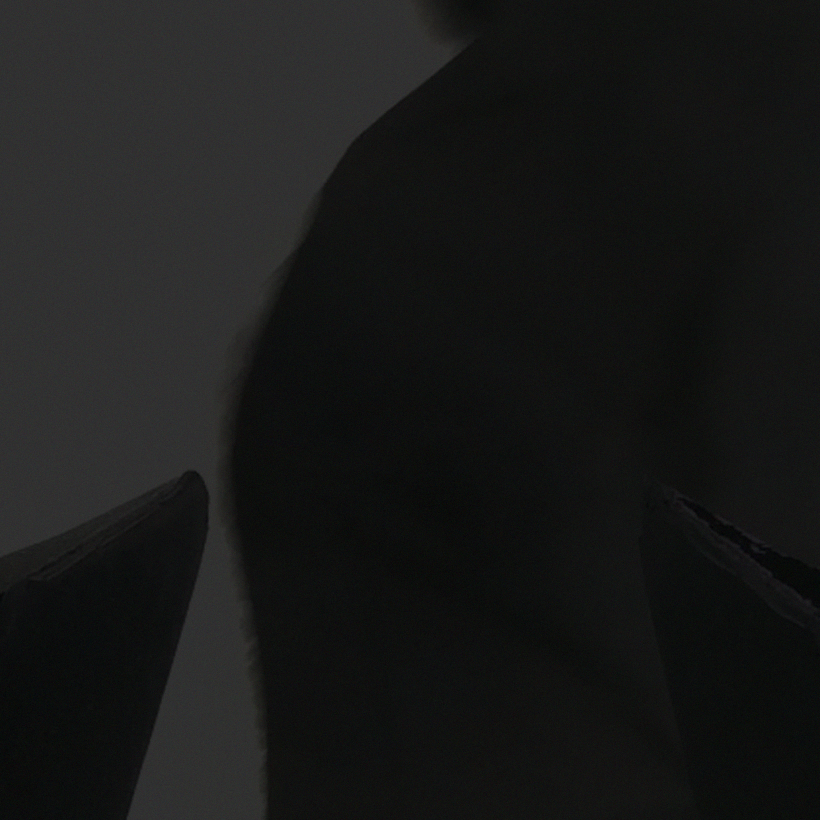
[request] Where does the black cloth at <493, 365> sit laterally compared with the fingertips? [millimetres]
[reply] 17 right
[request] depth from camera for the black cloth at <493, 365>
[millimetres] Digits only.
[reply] 221
